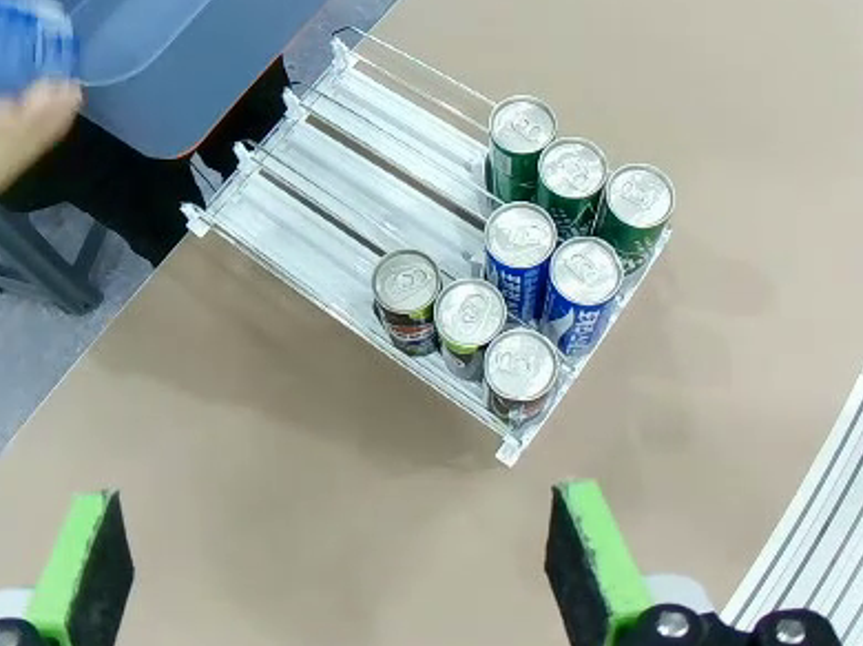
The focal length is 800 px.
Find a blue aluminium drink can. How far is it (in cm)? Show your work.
Position in the image: (585, 271)
Edges: (549, 286), (611, 305)
Size in the image = sqrt((611 - 549)^2 + (305 - 286)^2) = 65 px
True size: about 4.5 cm
Distance from the camera = focal length * true size / size in the image = 800 * 4.5 / 65 = 55.4 cm
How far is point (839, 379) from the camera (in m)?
0.601
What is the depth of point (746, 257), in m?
0.658
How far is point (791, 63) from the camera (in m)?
0.722
